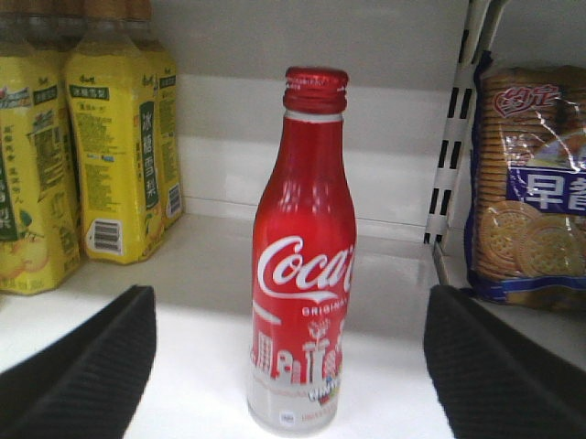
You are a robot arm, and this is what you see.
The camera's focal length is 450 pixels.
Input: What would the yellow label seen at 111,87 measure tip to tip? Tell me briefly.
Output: 16.9cm, roughly.
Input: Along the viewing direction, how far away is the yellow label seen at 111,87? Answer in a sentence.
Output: I'd estimate 34.4cm.
